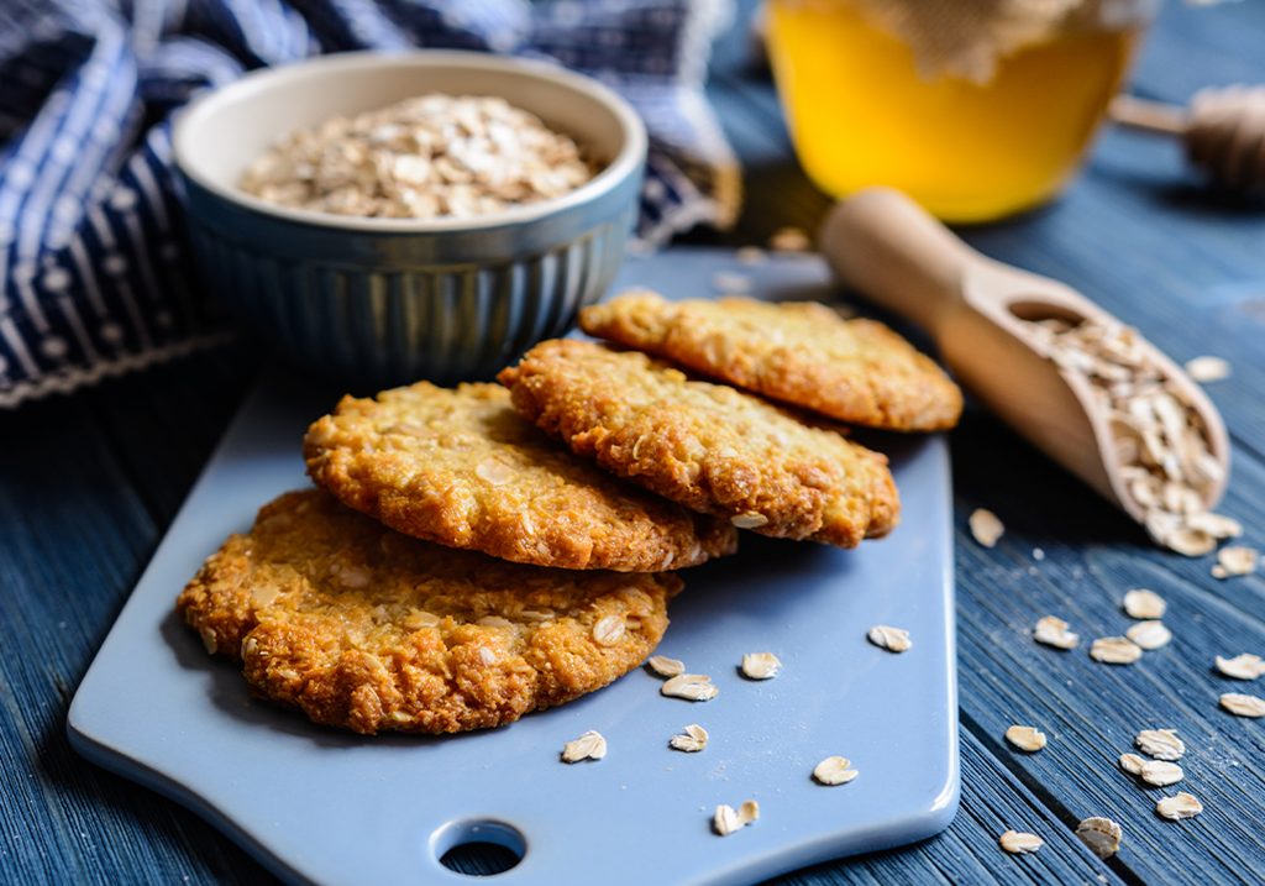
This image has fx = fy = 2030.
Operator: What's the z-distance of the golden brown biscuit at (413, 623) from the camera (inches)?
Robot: approx. 14.2 in
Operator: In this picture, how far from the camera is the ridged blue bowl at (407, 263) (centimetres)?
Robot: approx. 41.0 cm
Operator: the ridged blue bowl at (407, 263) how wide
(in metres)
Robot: approx. 0.092 m
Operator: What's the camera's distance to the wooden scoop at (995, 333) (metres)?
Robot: approx. 0.438 m
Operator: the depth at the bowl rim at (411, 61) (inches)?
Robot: approx. 18.4 in
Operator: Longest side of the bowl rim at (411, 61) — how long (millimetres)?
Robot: approx. 103 mm
